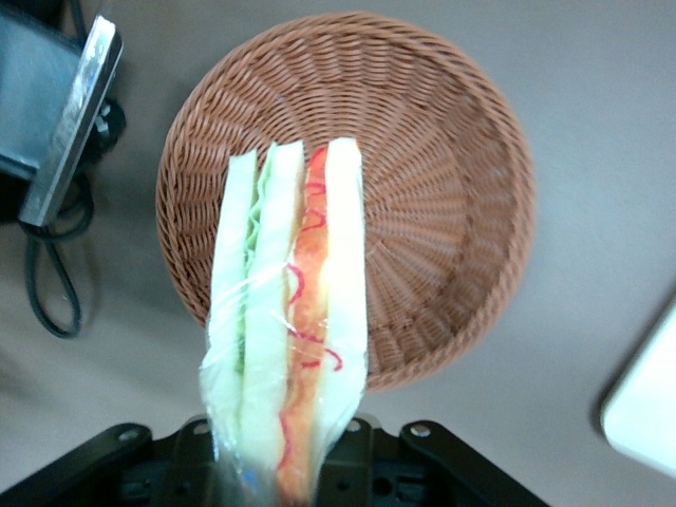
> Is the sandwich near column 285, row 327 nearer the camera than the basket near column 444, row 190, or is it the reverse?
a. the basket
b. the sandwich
b
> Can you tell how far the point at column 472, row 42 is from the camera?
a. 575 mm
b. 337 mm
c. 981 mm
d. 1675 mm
b
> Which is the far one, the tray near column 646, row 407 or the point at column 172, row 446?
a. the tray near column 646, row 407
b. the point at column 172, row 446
a
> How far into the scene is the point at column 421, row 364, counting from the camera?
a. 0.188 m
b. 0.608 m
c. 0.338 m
c
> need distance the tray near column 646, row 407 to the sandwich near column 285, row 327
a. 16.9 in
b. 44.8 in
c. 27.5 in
a
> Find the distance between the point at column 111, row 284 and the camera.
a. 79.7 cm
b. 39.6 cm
b
